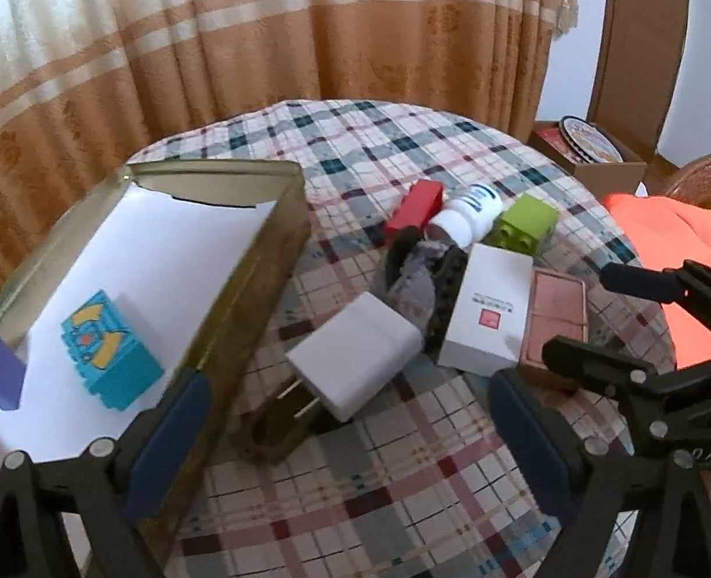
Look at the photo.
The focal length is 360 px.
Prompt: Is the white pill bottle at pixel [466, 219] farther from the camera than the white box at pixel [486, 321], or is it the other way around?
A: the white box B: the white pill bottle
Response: B

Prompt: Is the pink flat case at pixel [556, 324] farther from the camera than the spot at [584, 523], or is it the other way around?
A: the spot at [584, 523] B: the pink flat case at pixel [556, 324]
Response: B

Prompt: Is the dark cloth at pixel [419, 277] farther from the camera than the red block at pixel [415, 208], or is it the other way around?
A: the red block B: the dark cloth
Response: A

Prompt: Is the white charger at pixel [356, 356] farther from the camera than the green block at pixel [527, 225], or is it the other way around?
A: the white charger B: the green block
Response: B

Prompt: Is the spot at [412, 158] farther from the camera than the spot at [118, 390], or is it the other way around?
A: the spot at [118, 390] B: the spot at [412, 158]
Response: B

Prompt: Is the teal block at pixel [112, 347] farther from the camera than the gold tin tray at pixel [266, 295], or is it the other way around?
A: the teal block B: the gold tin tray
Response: B

